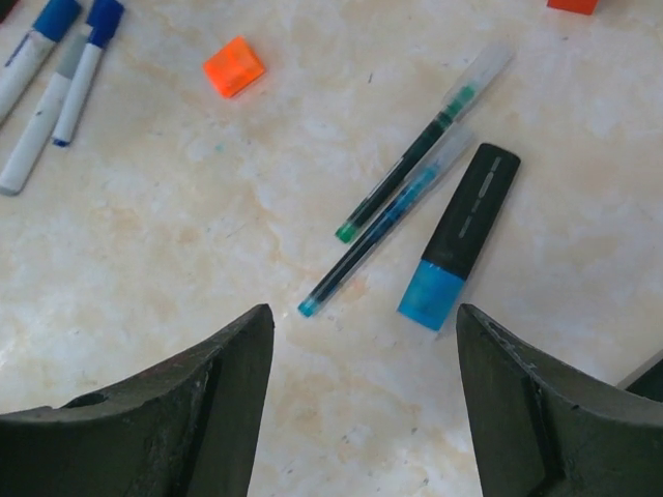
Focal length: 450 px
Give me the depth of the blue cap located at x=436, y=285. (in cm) It's roughly 24.0 cm from the lens.
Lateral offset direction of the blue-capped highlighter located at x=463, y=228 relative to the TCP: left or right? The blue-capped highlighter located at x=463, y=228? right.
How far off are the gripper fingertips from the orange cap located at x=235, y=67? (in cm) 19.6 cm, roughly.
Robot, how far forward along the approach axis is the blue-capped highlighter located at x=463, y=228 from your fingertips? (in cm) About 8.3 cm along the axis.
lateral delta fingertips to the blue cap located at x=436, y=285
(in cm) Just about 3.6 cm to the right.
